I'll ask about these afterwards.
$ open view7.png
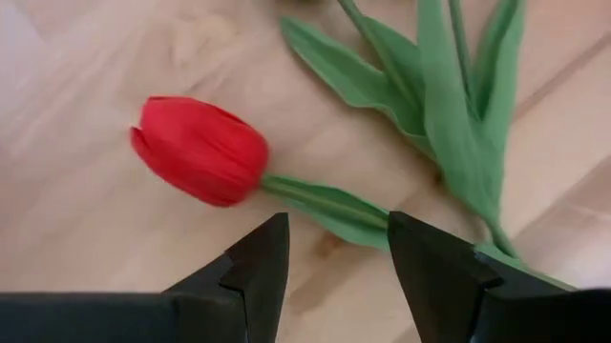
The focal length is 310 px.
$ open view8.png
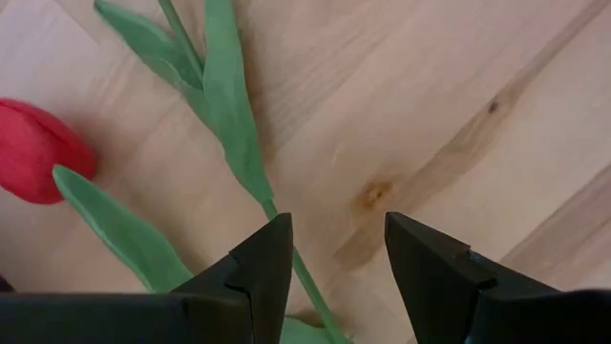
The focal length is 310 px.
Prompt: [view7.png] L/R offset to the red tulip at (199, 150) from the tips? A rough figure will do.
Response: left by 2 inches

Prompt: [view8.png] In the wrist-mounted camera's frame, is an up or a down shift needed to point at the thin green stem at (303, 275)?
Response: down

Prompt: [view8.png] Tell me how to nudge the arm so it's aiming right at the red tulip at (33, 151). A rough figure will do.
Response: left by 5 inches, up by 1 inch

